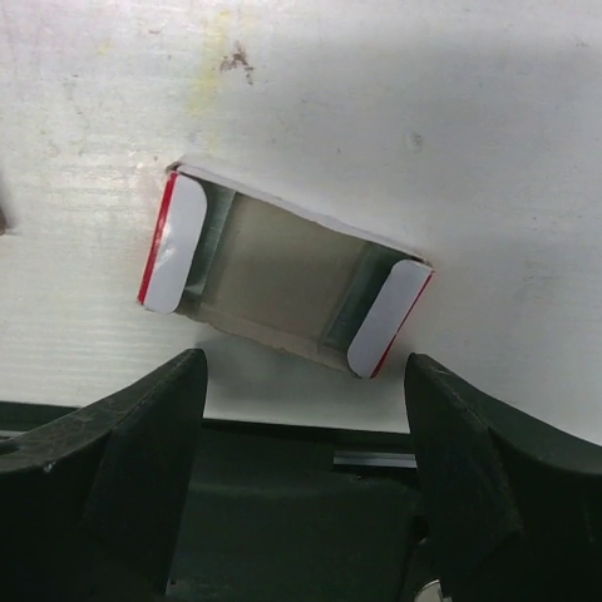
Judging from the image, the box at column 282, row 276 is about 6.8 centimeters long.
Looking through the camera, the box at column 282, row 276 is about 13.6 centimeters away.
